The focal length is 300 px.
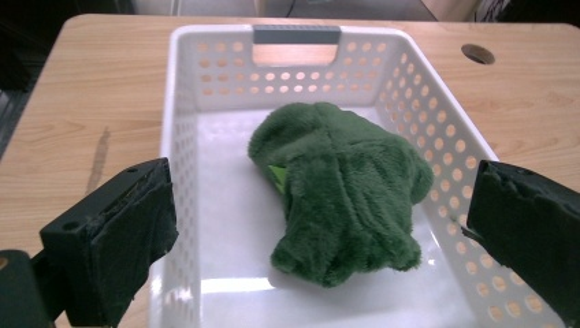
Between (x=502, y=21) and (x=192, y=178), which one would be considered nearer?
(x=192, y=178)

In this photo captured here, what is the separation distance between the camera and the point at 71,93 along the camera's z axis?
291 millimetres

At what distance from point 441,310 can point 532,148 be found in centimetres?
23.3

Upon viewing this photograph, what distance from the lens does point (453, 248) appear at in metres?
0.228

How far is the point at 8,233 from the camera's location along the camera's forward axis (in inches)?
8.22

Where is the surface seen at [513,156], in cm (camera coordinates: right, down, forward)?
(23.9, -0.8, 31.6)

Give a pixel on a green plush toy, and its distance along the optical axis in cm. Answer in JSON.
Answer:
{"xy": [338, 196], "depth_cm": 17.5}

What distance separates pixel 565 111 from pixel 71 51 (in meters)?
0.599

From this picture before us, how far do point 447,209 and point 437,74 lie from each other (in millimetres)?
110

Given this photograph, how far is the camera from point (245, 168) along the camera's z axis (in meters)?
0.262

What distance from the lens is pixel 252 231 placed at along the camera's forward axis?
0.229 m

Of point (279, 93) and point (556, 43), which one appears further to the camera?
point (556, 43)

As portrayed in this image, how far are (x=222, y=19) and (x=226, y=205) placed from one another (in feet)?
0.924

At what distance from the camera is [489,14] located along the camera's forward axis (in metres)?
1.486

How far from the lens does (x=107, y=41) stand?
0.344m

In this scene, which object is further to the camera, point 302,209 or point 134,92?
point 134,92

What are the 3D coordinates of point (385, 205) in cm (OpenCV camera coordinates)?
(5.8, 2.5, 18.0)

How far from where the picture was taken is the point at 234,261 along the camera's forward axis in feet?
0.703
